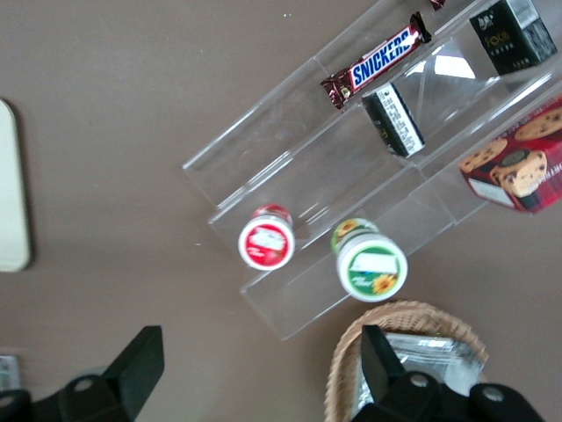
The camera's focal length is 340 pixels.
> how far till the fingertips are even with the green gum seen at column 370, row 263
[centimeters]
About 12.3 cm along the axis.
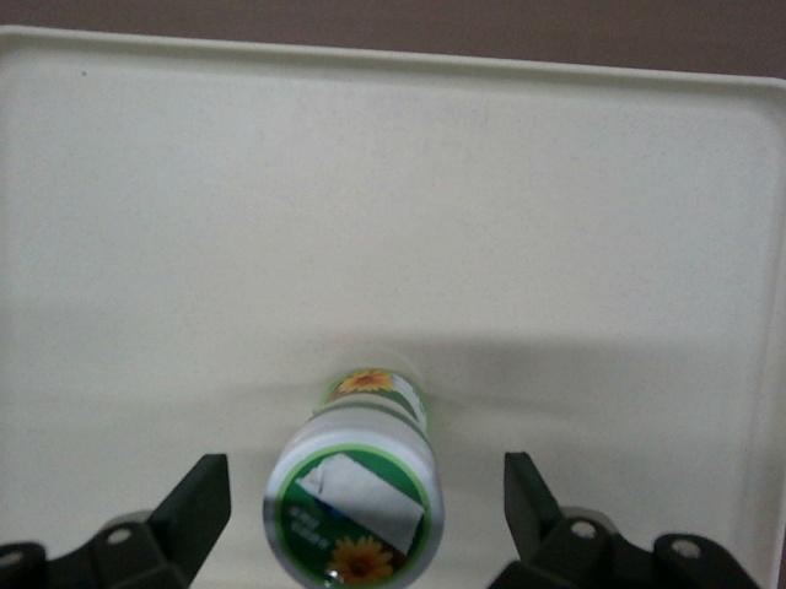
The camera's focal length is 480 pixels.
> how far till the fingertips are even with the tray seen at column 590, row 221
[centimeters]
About 6.8 cm along the axis.
